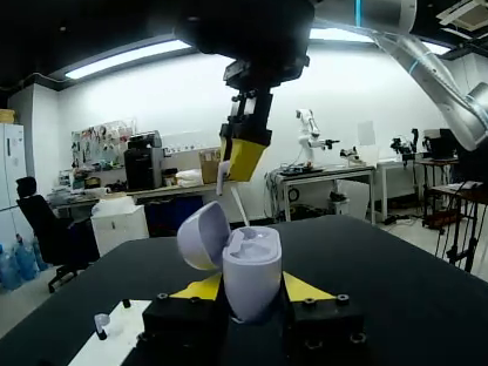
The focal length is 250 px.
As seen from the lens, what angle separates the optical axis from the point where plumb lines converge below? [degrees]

84

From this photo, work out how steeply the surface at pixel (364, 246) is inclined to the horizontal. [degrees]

0

